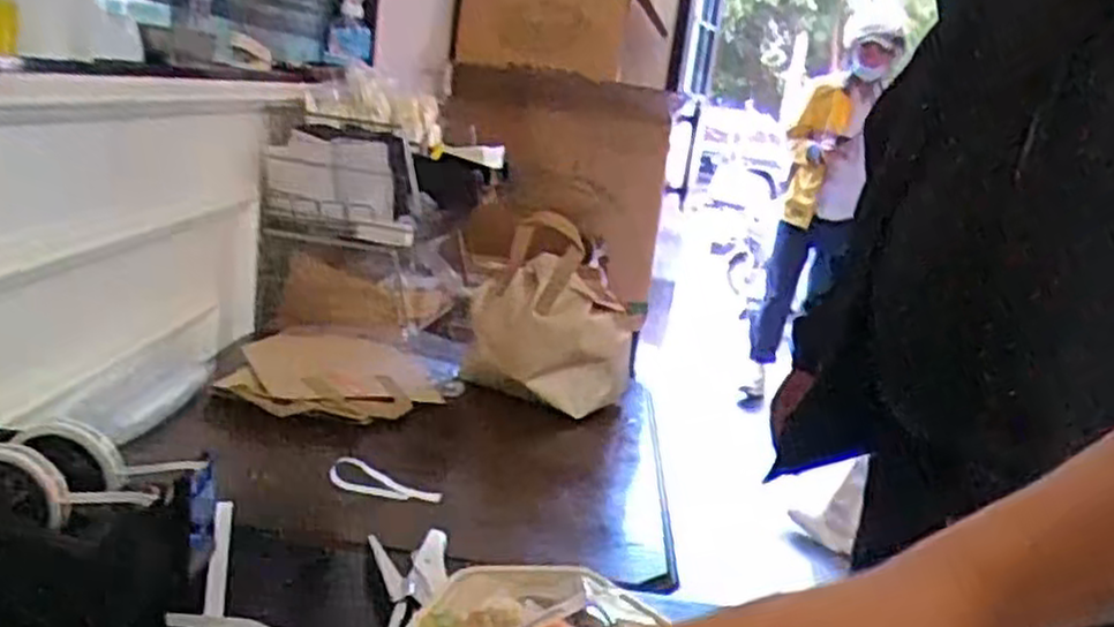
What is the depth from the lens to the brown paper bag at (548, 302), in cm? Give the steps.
Opposite edges: (549, 210), (550, 407)
True size across the line of sight: about 29.3 cm
Size in the image = sqrt((550 - 549)^2 + (407 - 210)^2) = 197 px
Focal length: about 900 px
Depth = focal length * true size / size in the image = 900 * 29.3 / 197 = 133.9 cm
